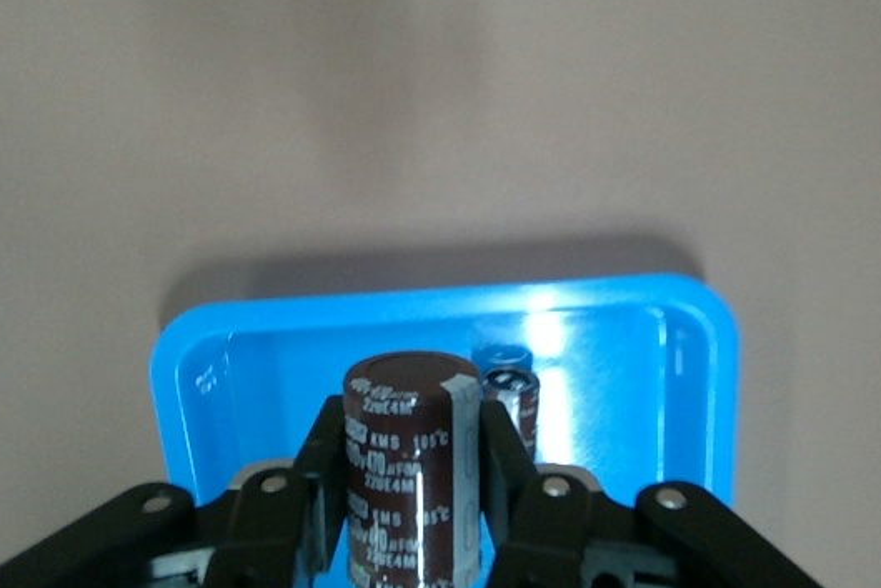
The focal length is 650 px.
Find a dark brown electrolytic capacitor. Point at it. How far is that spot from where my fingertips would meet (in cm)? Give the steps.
Where the fingertips would meet: pixel (417, 456), depth ≈ 16.4 cm
Dark brown electrolytic capacitor: pixel (407, 488), depth ≈ 12.7 cm
Ahead = object depth − fingertip depth = 12.7 − 16.4 = -3.7 cm
Right of the fingertips ≈ 0.0 cm
Down from the fingertips ≈ -0.7 cm
Straight-line distance = √(ahead² + right² + down²) = √((-3.7)² + 0.0² + (-0.7)²) = 3.8 cm
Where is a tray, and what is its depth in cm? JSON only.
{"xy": [189, 363], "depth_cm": 28.6}
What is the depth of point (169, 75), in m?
0.284
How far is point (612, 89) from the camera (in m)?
0.288
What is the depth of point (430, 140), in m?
0.293
